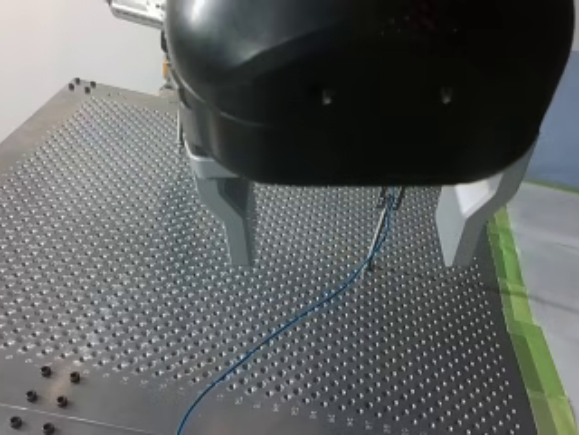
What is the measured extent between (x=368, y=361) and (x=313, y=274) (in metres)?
0.16

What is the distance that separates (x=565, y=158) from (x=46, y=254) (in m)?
1.06

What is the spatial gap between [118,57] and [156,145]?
724mm

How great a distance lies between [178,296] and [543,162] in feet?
2.95

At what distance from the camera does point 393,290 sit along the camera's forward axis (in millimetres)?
756

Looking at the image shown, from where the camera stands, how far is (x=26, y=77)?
1626 mm

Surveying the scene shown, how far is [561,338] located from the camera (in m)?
0.74

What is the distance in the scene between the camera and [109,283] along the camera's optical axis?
0.68 m

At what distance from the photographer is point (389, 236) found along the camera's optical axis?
2.819 ft

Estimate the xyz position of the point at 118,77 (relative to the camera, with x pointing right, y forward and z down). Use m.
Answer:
(-0.484, 1.594, -0.397)

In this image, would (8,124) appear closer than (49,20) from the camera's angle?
No

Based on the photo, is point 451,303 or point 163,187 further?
point 163,187

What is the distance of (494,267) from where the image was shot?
2.755 feet

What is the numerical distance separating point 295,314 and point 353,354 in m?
0.09

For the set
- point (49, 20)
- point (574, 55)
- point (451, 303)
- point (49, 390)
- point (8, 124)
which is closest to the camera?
point (49, 390)

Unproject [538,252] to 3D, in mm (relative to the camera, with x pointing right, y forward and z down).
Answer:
(413, 903, 59)

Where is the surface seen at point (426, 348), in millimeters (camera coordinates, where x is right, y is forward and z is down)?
(170, 676, 164)

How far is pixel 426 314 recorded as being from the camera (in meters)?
0.73

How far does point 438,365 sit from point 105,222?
48.3 centimetres

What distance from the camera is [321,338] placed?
0.66 metres

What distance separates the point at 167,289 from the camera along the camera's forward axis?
27.04 inches

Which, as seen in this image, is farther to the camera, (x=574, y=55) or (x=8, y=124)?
(x=8, y=124)

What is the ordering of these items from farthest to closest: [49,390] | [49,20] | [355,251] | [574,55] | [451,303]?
1. [49,20]
2. [574,55]
3. [355,251]
4. [451,303]
5. [49,390]
